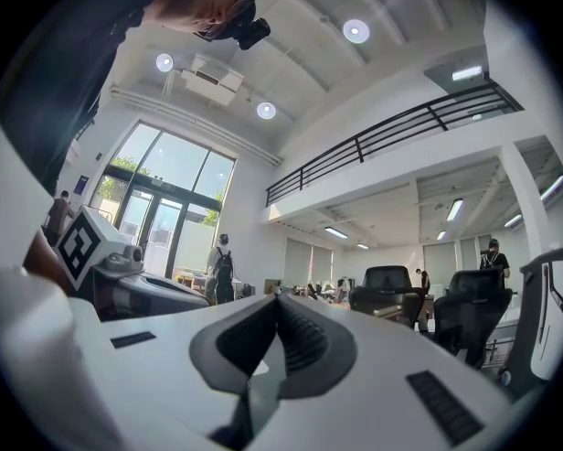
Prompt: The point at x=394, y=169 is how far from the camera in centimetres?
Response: 154 cm

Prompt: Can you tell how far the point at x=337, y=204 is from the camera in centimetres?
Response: 298 cm

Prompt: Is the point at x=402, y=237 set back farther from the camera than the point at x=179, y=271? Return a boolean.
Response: True

